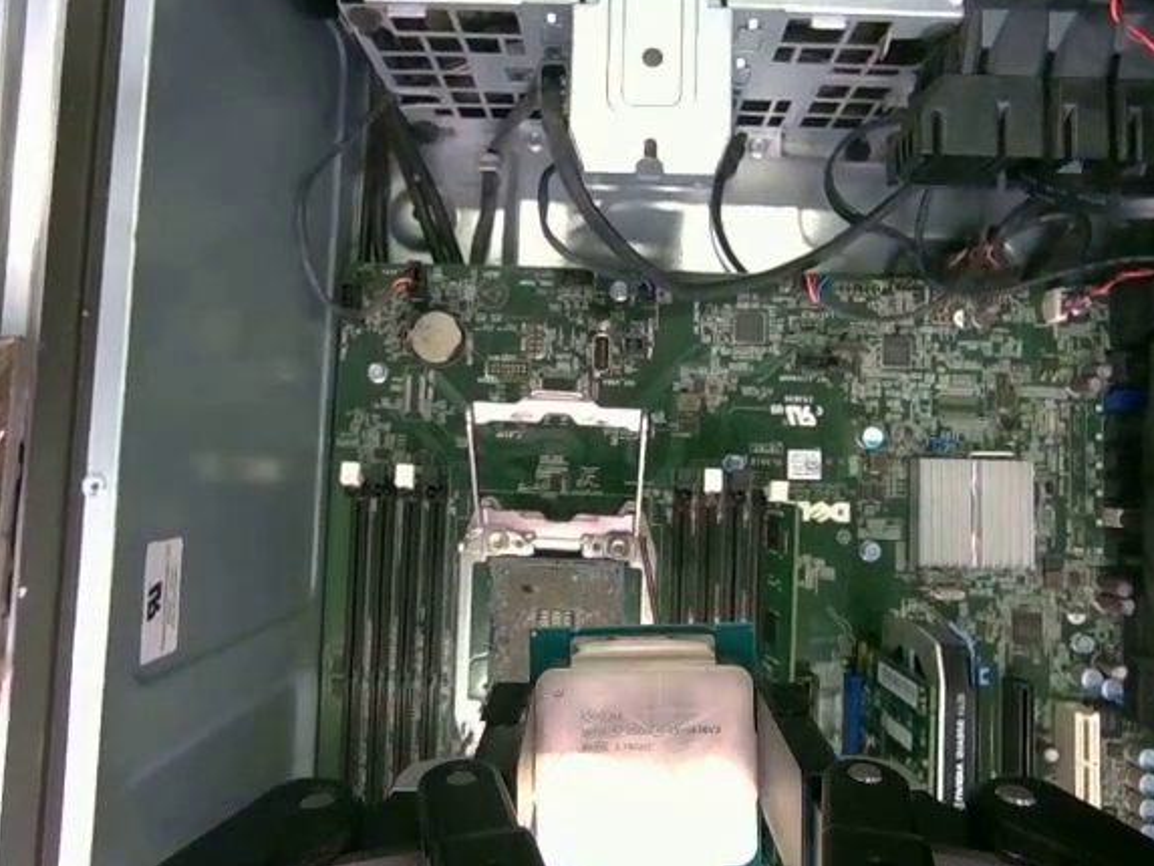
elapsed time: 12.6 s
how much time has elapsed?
12.6 s
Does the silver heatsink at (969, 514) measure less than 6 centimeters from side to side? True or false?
True.
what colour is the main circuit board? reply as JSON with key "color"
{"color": "green"}
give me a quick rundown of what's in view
An open Dell computer chassis is seen from above, with a green motherboard, black memory slots on both sides of a CPU socket, and cables along the top. A black gripper at the bottom of the view is holding a processor with a metal lid. The socket's metal retention frame looks to be flipped open.
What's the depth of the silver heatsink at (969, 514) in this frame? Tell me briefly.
30.0 centimeters from the camera.
